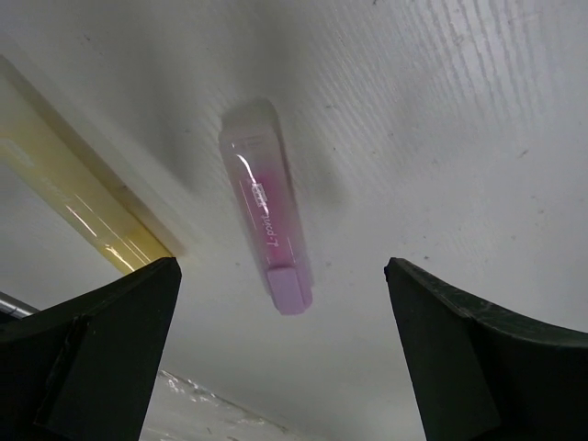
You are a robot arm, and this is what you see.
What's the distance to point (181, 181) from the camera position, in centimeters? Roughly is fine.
16 centimeters
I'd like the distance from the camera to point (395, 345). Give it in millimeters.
272 millimeters
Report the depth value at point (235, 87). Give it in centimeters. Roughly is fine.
13 centimeters
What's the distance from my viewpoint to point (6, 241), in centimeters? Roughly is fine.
18 centimeters
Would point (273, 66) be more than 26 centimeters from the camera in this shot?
no
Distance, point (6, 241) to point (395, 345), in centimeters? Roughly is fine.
25 centimeters
